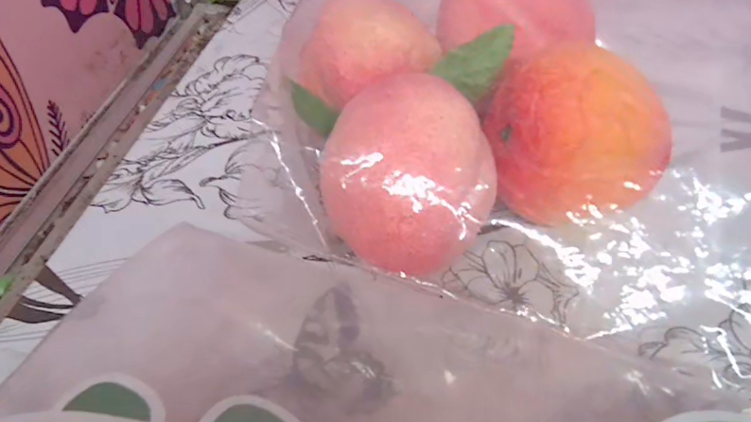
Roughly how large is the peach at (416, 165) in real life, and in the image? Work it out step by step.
Physical size ≈ 6.4 cm
Edges: (343, 239), (473, 109)
Apparent size = √((473 − 343)² + (239 − 109)²) = 184 px
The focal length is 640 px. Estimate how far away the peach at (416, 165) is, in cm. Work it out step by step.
Distance from the camera = focal length × physical size / apparent size = 640 × 6.4 / 184 = 22.3 cm
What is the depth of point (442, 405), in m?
0.227
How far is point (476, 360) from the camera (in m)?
0.237
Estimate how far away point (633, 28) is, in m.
0.367
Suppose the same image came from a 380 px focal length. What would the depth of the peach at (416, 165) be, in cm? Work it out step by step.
Distance from the camera = focal length × physical size / apparent size = 380 × 6.4 / 184 = 13.2 cm
